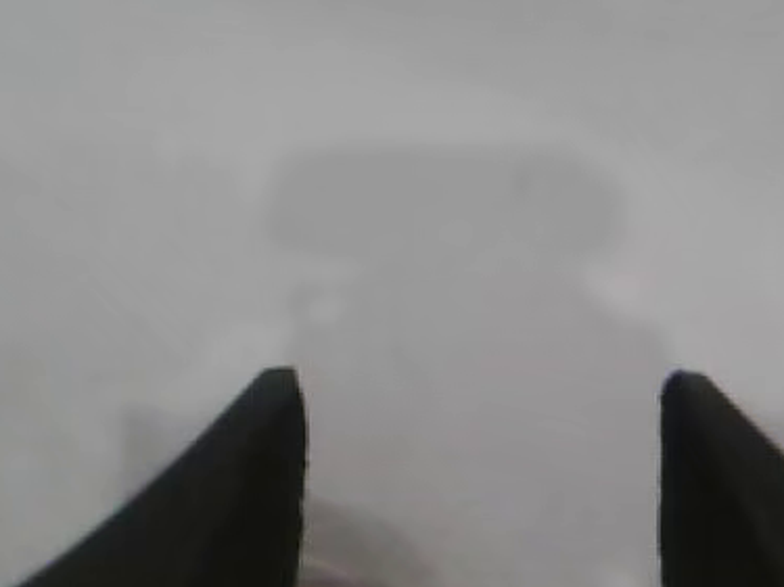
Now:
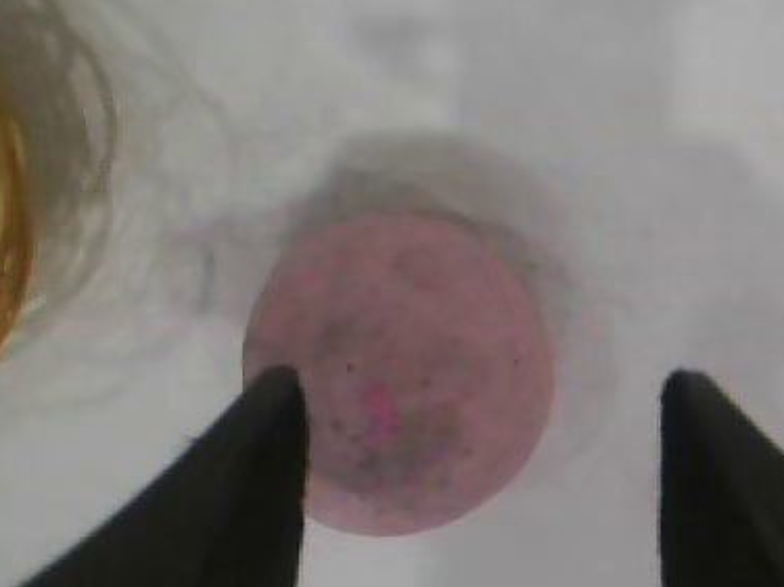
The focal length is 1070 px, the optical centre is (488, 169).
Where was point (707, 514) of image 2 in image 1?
on the gripper
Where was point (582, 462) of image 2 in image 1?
out of view
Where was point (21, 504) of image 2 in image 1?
out of view
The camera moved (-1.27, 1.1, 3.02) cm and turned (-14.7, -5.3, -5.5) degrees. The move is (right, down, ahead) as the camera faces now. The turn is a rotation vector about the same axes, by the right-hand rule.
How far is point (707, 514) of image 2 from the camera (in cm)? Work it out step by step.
Match in image 1: it moves with the camera, so can't triangulate
Estimated depth ≈ 10.1 cm
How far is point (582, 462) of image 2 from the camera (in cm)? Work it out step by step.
Match in image 1: out of view, so can't triangulate
Estimated depth ≈ 22.5 cm
